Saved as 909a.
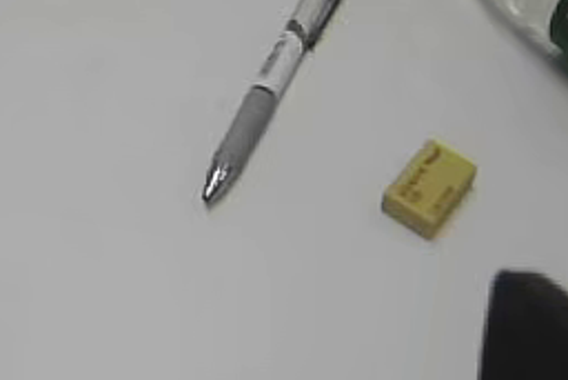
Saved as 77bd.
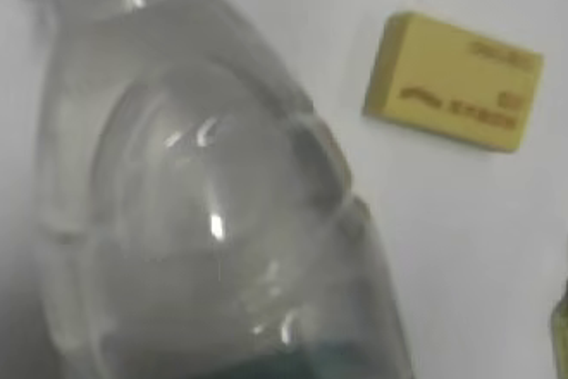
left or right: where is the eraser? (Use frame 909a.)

right

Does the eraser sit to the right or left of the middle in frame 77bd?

right

